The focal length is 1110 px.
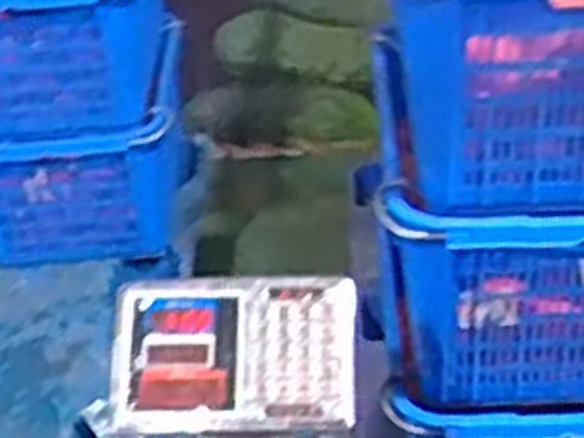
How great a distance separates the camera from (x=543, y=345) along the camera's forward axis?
4.490 feet

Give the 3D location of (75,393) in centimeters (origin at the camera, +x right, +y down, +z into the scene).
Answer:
(-40.2, 32.6, 207.9)

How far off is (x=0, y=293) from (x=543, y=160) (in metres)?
1.476

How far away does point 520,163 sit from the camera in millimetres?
1217

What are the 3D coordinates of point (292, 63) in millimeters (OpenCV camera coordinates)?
(0, -363, 2603)

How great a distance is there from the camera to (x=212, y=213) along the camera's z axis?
269.3 centimetres

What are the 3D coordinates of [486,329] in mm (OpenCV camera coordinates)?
(236, 135, 1346)

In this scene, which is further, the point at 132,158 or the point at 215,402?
the point at 132,158

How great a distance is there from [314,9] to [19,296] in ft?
2.966

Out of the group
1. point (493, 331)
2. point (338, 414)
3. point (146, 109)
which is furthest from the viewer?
point (146, 109)

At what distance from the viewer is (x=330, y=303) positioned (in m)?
1.169

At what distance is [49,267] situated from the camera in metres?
2.401

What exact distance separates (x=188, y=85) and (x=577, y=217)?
158.4 cm

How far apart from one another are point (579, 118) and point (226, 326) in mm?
435

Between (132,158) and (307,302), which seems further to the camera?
(132,158)

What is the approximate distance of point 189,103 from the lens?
8.898 feet

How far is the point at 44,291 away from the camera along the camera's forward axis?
2352mm

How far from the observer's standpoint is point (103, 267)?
7.804 feet

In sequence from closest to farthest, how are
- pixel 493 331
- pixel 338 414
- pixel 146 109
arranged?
pixel 338 414 → pixel 493 331 → pixel 146 109

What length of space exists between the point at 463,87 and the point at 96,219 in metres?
1.331

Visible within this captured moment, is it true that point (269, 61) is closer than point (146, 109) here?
No

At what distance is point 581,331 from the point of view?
1.351 metres

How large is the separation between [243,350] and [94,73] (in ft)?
3.680
